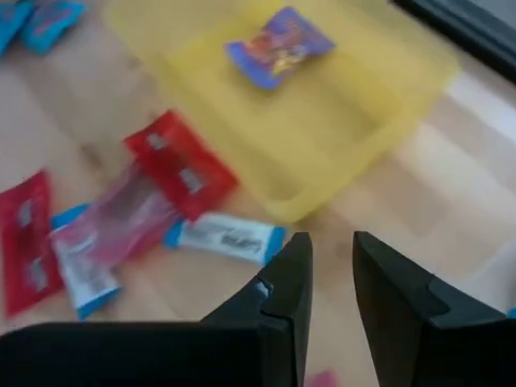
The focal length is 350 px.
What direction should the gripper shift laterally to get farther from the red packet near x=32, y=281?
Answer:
right
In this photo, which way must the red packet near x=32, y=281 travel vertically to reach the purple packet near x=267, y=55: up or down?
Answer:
up
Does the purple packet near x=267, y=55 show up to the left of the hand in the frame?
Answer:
Yes.
